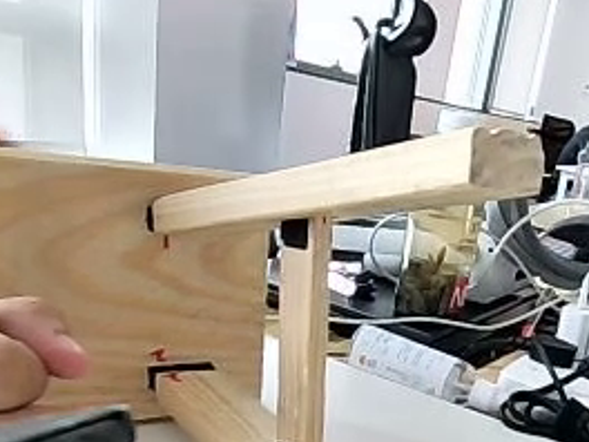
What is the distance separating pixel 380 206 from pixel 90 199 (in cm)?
16.7

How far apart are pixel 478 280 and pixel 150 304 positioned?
0.354 meters

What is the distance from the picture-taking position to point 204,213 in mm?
327

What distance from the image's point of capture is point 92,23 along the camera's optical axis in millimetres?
1893

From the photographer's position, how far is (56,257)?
352mm

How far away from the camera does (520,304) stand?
25.53 inches

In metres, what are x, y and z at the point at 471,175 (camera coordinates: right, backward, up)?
(0.051, -0.198, 0.014)

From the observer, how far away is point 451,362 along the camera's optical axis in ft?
1.605

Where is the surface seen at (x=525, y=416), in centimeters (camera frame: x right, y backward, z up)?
(16.0, -44.7, -13.4)

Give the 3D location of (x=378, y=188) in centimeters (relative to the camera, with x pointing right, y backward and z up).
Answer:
(2.7, -23.0, 1.1)

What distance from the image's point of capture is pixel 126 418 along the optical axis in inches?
3.59

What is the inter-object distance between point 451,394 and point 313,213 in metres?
0.272

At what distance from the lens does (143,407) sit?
0.384 meters

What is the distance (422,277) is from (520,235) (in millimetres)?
103

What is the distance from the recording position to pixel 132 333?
1.228ft

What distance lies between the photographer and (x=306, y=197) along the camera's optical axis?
0.264m

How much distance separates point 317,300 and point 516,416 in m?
0.237
